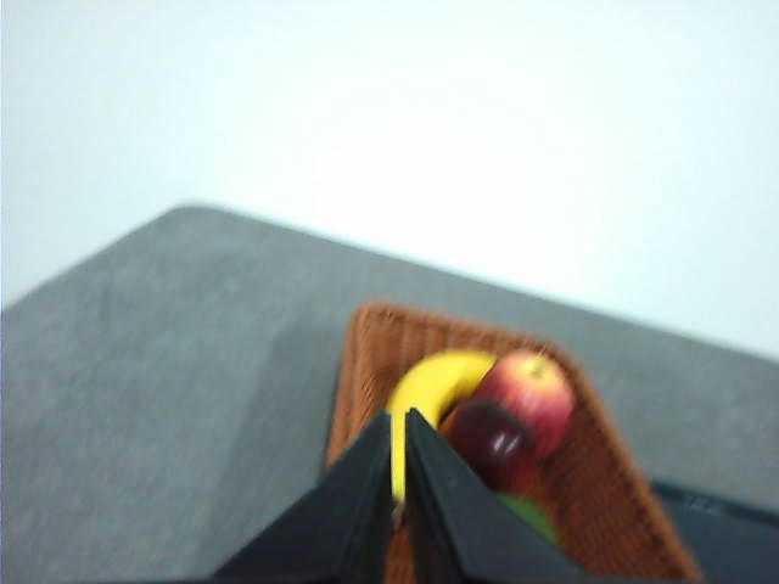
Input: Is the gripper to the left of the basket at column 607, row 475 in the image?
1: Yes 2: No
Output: 1
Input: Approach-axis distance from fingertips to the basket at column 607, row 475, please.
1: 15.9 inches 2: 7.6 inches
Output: 2
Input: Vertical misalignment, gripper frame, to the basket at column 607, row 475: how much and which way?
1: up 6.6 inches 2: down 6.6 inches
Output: 2
